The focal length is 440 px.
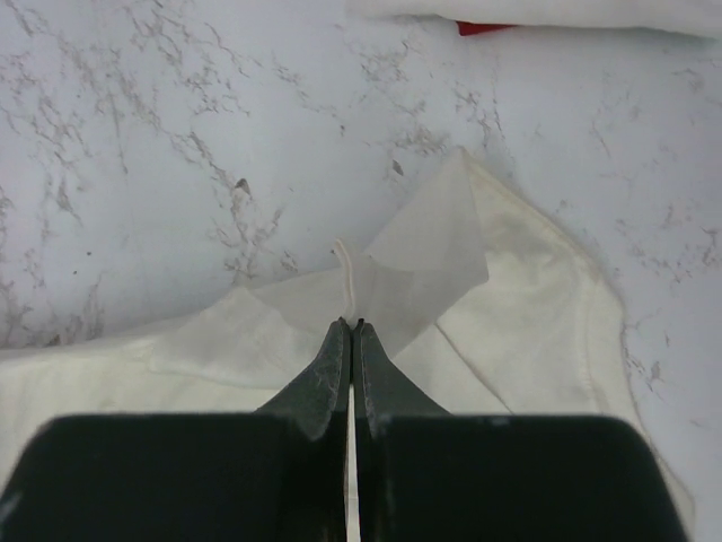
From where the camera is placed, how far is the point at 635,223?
0.976 feet

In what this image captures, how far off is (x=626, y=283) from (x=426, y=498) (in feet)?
1.050

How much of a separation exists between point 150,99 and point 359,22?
198 millimetres

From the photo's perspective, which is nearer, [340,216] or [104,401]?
[340,216]

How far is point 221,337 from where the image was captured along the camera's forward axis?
35.4cm

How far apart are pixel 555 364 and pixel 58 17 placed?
0.543 meters

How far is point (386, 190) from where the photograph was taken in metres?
0.339

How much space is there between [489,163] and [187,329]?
0.271 m

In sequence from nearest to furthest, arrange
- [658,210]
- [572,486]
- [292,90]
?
[572,486]
[658,210]
[292,90]

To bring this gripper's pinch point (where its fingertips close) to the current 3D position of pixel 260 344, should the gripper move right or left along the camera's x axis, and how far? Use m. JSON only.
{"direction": "left", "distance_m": 0.075}

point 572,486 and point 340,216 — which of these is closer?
point 572,486

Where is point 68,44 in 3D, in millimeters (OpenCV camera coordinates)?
(-280, -219, 420)

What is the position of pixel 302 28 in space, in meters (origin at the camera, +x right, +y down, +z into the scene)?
(-0.047, -0.202, 0.363)

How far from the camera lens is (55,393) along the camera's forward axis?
0.400 metres

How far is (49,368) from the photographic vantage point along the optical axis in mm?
402

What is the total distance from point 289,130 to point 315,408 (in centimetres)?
31.8

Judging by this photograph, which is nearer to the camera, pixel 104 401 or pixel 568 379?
pixel 568 379

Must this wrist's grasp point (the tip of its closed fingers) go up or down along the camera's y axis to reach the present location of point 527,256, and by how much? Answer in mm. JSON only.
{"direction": "up", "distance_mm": 32}

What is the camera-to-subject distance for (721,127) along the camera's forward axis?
0.947 ft

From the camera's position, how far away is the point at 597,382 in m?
0.297

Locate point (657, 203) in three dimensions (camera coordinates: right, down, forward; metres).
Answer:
(0.202, -0.046, 0.295)

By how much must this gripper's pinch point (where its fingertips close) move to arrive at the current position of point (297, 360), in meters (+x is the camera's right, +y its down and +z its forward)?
(-0.045, 0.047, 0.187)

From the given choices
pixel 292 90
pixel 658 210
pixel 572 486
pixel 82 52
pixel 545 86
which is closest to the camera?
pixel 572 486

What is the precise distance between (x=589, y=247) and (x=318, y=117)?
226 millimetres

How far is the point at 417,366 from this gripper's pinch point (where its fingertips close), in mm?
188

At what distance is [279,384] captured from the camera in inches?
13.33

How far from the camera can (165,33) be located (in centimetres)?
39.5
